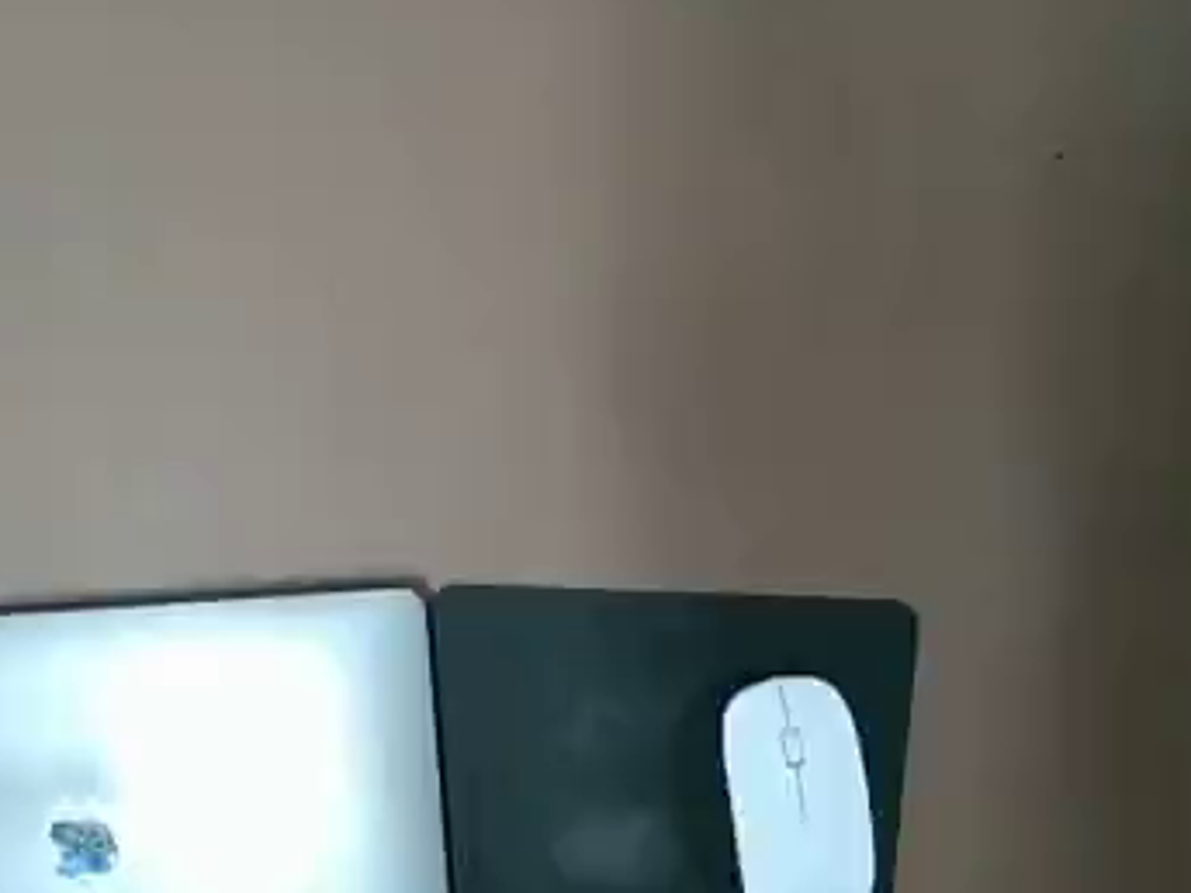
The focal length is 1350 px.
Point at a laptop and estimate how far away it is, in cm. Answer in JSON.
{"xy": [143, 825], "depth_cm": 57.6}
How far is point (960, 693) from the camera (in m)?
0.58
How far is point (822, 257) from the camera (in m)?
0.55
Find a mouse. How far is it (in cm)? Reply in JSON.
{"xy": [798, 790], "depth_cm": 56.2}
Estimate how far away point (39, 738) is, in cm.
56.9
